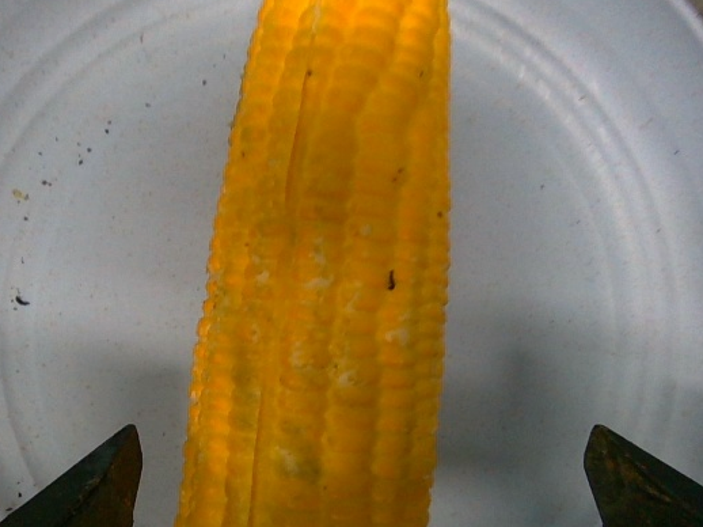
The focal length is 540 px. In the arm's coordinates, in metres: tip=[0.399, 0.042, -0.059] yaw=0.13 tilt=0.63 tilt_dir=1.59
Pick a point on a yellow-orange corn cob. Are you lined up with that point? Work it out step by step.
Yellow-orange corn cob: pixel (301, 522)
Spot straight below the gripper: (349, 438)
Error right in the image ≈ -0.009 m
Error up in the image ≈ -0.012 m
Image right, in the arm's axes = (cos(yaw), sin(yaw)) = (cos(0.13), sin(0.13)) = (0.992, 0.130)
Image up, in the arm's axes = (-sin(yaw), cos(yaw)) = (-0.130, 0.992)
Move = error right × image right + error up × image up = -0.009 × (0.992, 0.130) + (-0.012) × (-0.130, 0.992) = (-0.007, -0.013) m
Goal = tip + move = (0.399, 0.042) + (-0.007, -0.013) = (0.392, 0.029) m
Distance to move = √((-0.007)² + (-0.013)²) = 0.015 m
Lined up (within 0.02 m)? 0.015 < 0.02, so yes
